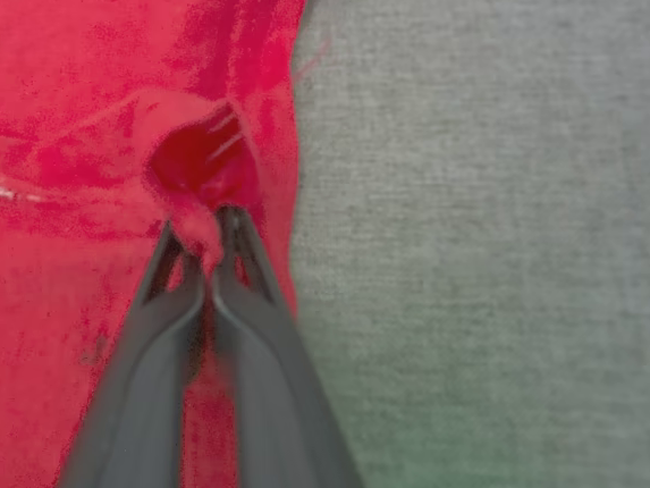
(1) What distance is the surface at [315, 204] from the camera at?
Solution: About 122mm
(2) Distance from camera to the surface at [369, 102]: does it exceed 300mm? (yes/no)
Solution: No
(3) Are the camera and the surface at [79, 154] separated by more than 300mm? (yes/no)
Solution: No
